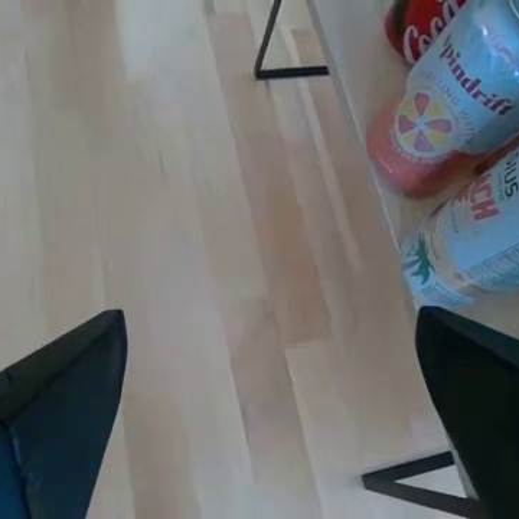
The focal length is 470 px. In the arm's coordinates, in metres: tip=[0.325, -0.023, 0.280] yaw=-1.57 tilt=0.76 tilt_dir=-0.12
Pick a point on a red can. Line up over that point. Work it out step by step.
Red can: at (421, 23)
Spot straight below the gripper: (196, 420)
Gap right in the picture ≈ 0.109 m
Gap up in the picture ≈ 0.204 m
Picture right, in the arm's axes = (cos(yaw), sin(yaw)) = (cos(-1.57), sin(-1.57)) = (0.001, -1.000)
Picture up, in the arm's axes = (-sin(yaw), cos(yaw)) = (1.000, 0.001)
Move = gap right × picture right + gap up × picture up = 0.109 × (0.001, -1.000) + 0.204 × (1.000, 0.001) = (0.204, -0.109) m
Target = tip + move = (0.325, -0.023) + (0.204, -0.109) = (0.529, -0.132) m
Distance to move = √(0.204² + (-0.109)²) = 0.231 m
Lined up to begin with (within 0.02 m)? 0.231 ≥ 0.02, so no
